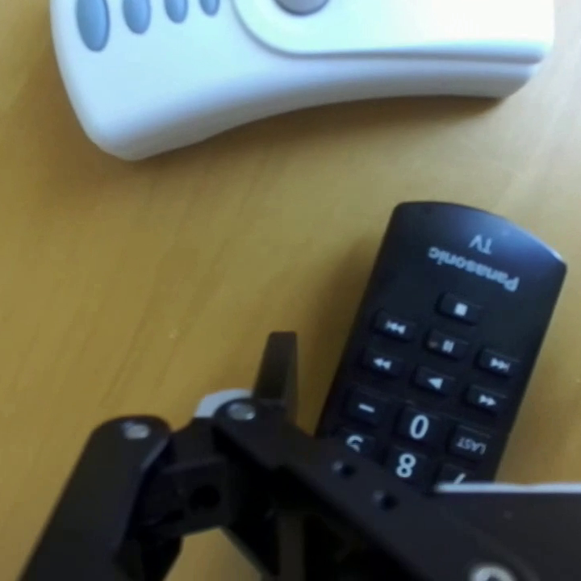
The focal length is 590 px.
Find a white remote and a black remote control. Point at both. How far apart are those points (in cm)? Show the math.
White remote: pixel (319, 69), depth ≈ 14.7 cm
Black remote control: pixel (442, 347), depth ≈ 15.5 cm
Difference in the image plane ≈ 7.7 cm
Depth difference = 15.5 − 14.7 = 0.8 cm
Distance = √(difference in the image plane² + depth difference²) = √(7.7² + 0.8²) = 7.7 cm
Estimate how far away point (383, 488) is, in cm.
8.7
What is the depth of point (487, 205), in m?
0.183
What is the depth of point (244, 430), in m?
0.109
